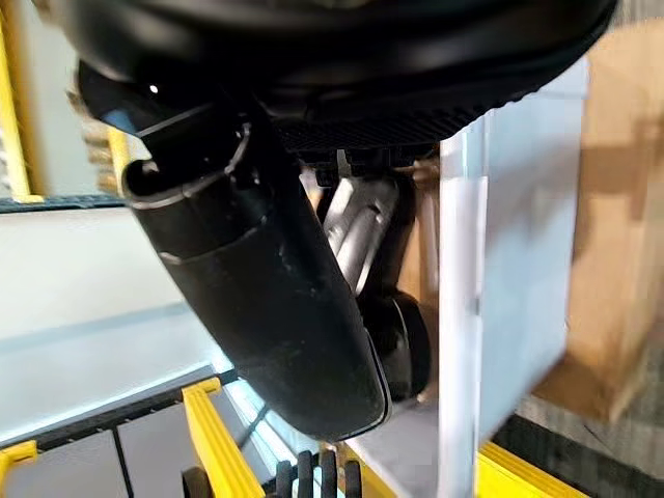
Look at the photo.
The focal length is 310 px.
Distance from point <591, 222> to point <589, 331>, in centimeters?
14.9 cm

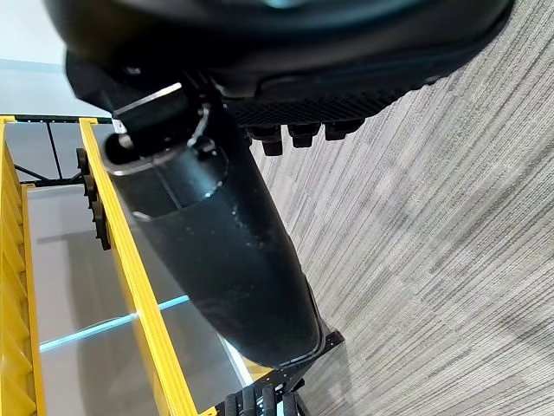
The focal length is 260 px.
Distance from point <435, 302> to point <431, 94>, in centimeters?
51.5 cm

